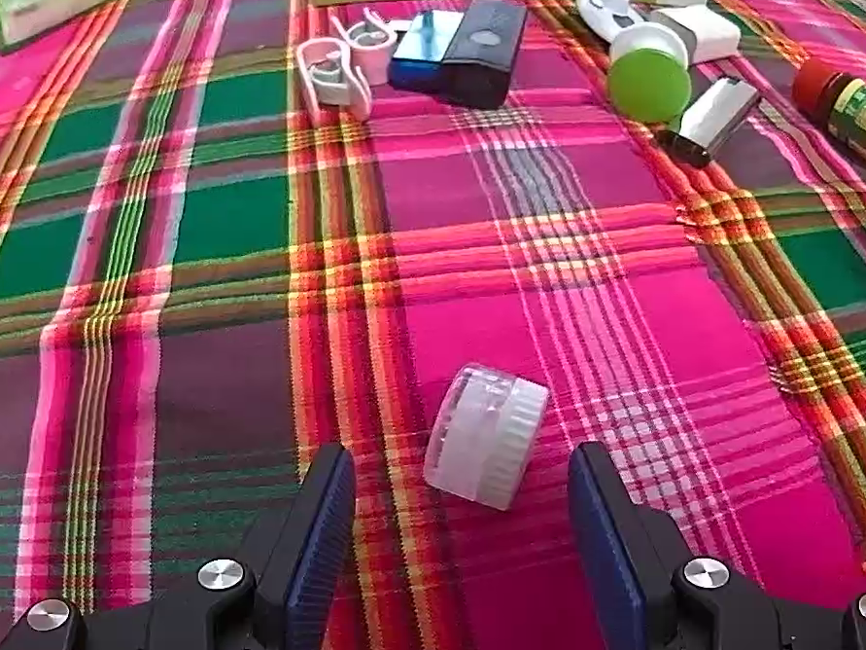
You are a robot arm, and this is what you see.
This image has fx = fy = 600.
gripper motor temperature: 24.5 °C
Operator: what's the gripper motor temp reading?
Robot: The gripper motor temperature reads 24.5 °C.
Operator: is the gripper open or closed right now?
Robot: Open, fingers apart.
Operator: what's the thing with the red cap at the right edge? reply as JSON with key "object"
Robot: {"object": "bottle"}
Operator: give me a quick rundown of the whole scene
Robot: A small whitish translucent container with a ridged lid lies on its side on a bright plaid cloth, between two dark gripper fingers. Further back are pink clips, a blue and black box-like item, a round green-faced item and a few other small objects. A bottle with a red cap is partly in view at the right edge.
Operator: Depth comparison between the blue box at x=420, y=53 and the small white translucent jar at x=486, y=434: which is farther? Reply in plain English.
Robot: Measured from the camera, the farther of the blue box at x=420, y=53 and the small white translucent jar at x=486, y=434 is the blue box.
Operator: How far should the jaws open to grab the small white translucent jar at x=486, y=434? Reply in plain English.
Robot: Measured across, the small white translucent jar at x=486, y=434 comes to 19 millimeters.
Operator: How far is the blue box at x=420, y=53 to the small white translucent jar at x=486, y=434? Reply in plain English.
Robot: The distance from the blue box at x=420, y=53 to the small white translucent jar at x=486, y=434 is 167 millimeters.
